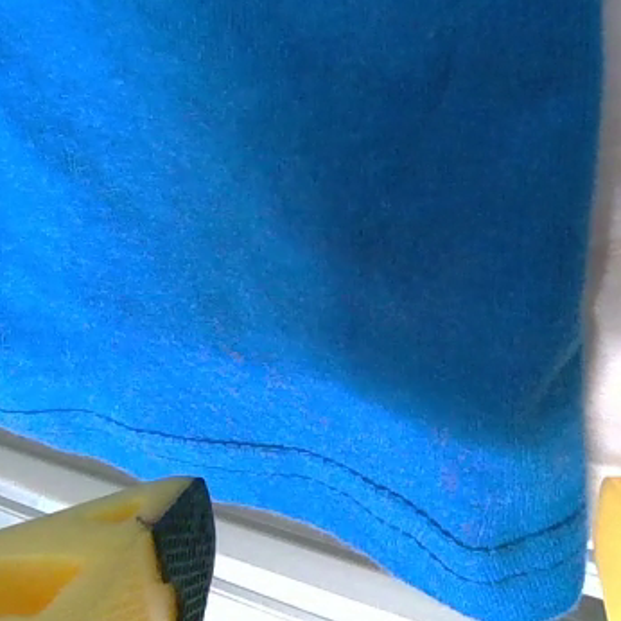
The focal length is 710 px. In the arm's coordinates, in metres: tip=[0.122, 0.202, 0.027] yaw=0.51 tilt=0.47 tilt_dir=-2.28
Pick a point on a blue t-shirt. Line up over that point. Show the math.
Blue t-shirt: pixel (212, 94)
Going straight down, the gripper lands at: (423, 474)
Gap right in the image ~ -0.031 m
Gap up in the image ~ 0.049 m
Image right, in the arm's axes = (cos(yaw), sin(yaw)) = (cos(0.51), sin(0.51)) = (0.873, 0.488)
Image up, in the arm's axes = (-sin(yaw), cos(yaw)) = (-0.488, 0.873)
Move = gap right * image right + gap up * image up = -0.031 * (0.873, 0.488) + 0.049 * (-0.488, 0.873) = (-0.051, 0.028) m
Goal = tip + move = (0.122, 0.202) + (-0.051, 0.028) = (0.071, 0.230) m
Distance to move = sqrt((-0.051)**2 + 0.028**2) = 0.058 m
Lined up to begin with (within 0.02 m)? 0.058 >= 0.02, so no
